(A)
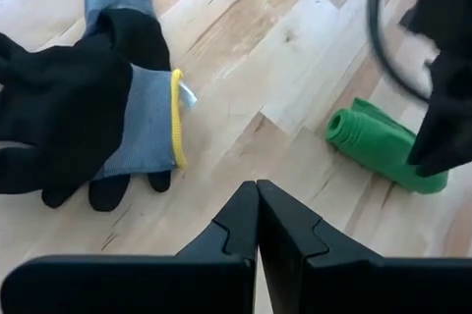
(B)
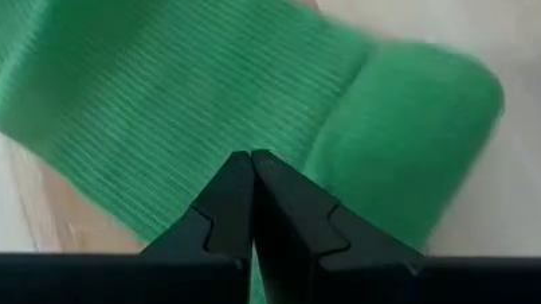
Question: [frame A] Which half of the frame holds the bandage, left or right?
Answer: right

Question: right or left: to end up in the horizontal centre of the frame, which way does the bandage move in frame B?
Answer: right

